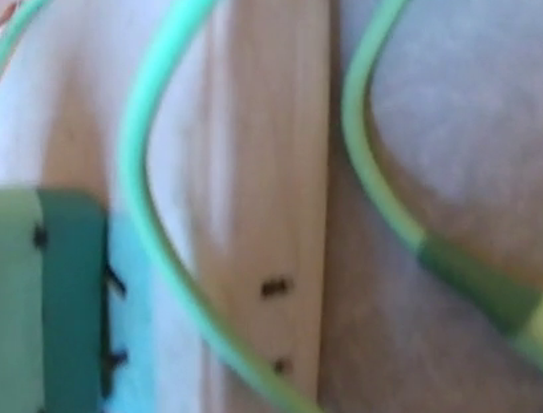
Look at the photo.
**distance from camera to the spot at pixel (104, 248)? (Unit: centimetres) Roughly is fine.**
Approximately 9 centimetres

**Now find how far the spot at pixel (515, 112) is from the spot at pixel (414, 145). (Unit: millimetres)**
Approximately 18 millimetres

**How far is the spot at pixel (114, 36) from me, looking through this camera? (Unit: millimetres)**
Approximately 86 millimetres

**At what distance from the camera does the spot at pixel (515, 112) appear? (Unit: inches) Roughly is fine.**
Approximately 3 inches

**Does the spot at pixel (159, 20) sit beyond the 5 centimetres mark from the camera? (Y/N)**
Y

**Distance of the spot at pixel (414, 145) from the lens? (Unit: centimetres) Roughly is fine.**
Approximately 9 centimetres

